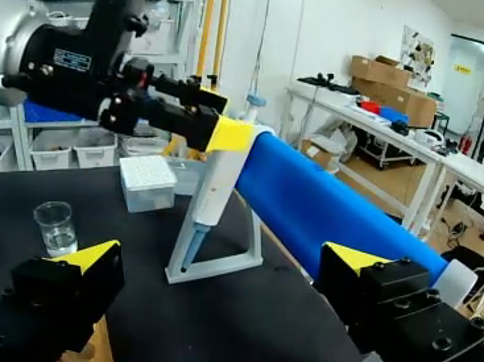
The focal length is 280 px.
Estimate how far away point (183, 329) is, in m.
0.318
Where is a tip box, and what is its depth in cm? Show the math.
Position in the image: (147, 183)
Opposite edges: (122, 185), (177, 180)
Span in the image = √((177 − 122)² + (185 − 180)²) = 55 px
True span ≈ 11.4 cm
Depth = focal length × true span / span in the image = 280 × 11.4 / 55 = 58.0 cm
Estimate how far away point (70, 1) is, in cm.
165.0
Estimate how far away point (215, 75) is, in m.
1.995
